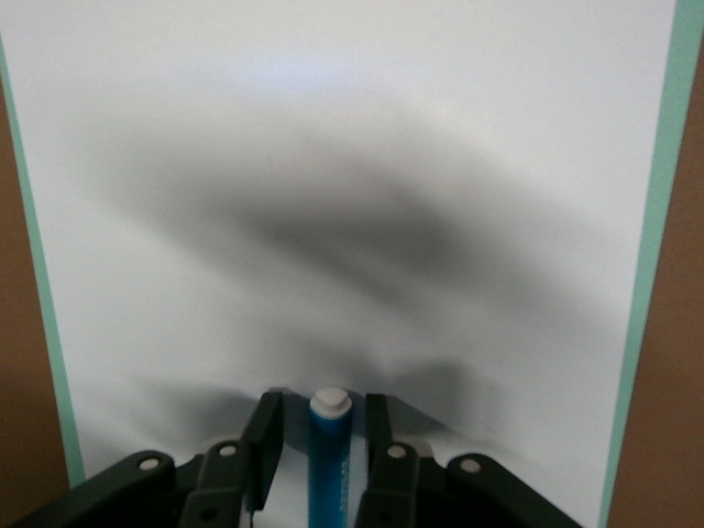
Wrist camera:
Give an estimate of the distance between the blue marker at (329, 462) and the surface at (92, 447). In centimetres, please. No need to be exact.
10 centimetres
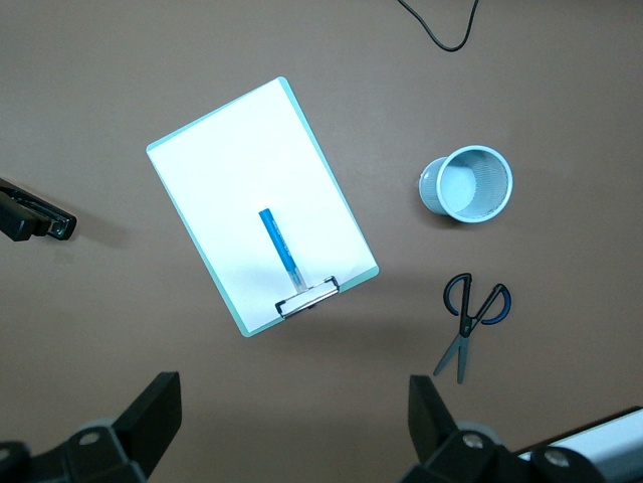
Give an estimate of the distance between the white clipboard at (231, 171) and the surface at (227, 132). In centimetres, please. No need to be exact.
5 centimetres
